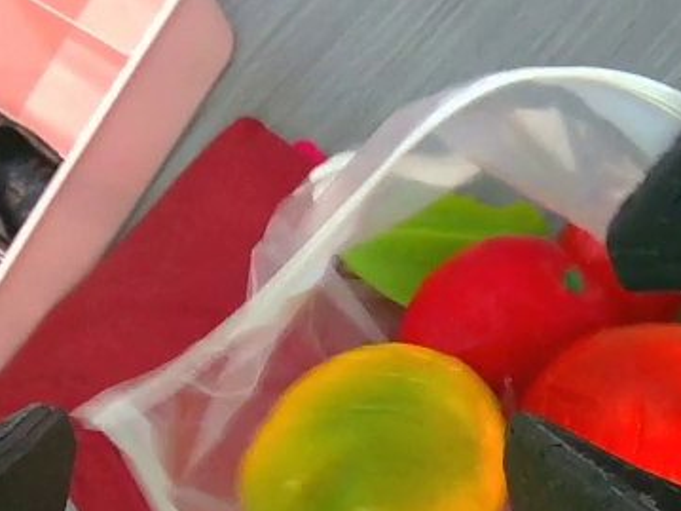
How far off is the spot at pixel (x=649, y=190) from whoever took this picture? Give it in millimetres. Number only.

122

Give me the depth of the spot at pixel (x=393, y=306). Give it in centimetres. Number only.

34.0

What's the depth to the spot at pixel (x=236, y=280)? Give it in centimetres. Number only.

37.3

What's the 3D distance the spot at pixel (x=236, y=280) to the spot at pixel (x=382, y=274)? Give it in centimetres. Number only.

8.4

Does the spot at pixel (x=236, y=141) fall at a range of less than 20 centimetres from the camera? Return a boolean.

false

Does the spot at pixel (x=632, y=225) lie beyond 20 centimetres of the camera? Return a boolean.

false

